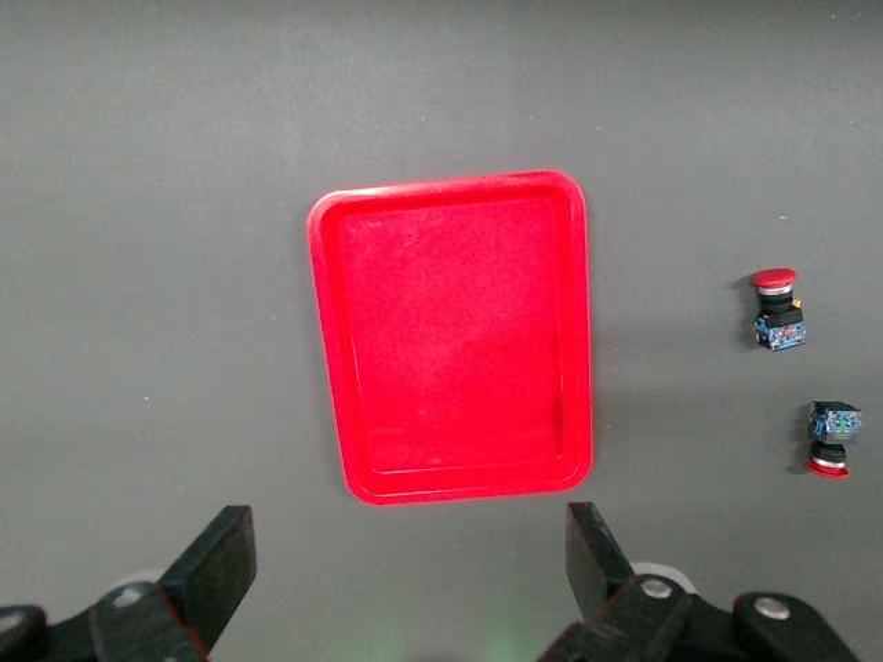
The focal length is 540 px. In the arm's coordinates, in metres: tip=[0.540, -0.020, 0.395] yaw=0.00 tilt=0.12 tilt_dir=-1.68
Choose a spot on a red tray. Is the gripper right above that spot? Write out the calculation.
Red tray: at (457, 337)
Spot straight below the gripper: (440, 315)
Offset right in the picture ≈ 0.017 m
Offset up in the picture ≈ -0.023 m
Picture right, in the arm's axes = (cos(yaw), sin(yaw)) = (cos(0.00), sin(0.00)) = (1.000, 0.000)
Picture up, in the arm's axes = (-sin(yaw), cos(yaw)) = (0.000, 1.000)
Move = offset right × picture right + offset up × picture up = 0.017 × (1.000, 0.000) + (-0.023) × (0.000, 1.000) = (0.017, -0.023) m
Target = tip + move = (0.540, -0.020) + (0.017, -0.023) = (0.557, -0.043) m
Length of the move = √(0.017² + (-0.023)²) = 0.029 m
Lined up (within 0.02 m)? 0.029 ≥ 0.02, so no
